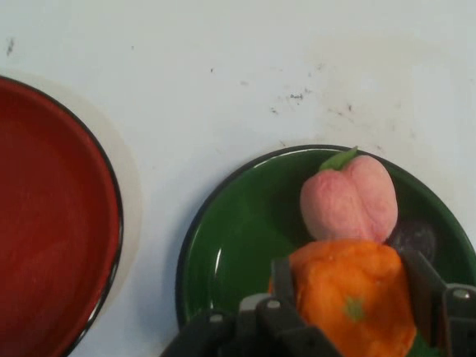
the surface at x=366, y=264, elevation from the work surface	208 millimetres
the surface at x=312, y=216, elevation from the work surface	47 millimetres
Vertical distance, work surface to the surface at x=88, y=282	21 millimetres
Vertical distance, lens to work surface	371 millimetres
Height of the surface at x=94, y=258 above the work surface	17 millimetres
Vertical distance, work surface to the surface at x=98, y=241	20 millimetres
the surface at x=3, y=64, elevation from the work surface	0 millimetres
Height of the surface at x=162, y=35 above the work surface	0 millimetres
